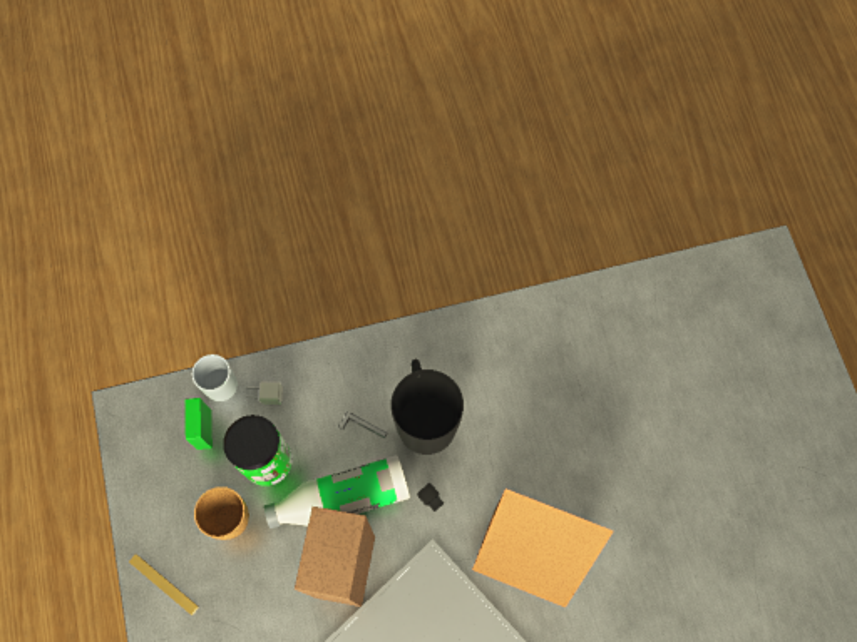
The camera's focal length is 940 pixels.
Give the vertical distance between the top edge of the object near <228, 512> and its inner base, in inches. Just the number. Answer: 2.9
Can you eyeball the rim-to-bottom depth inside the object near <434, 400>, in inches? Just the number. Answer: 4.4
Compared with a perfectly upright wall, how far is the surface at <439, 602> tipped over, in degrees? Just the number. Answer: 90
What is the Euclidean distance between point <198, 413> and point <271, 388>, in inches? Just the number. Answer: 4.0
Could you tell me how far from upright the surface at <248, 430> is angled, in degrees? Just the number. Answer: 90
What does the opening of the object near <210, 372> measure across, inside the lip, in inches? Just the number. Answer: 1.8
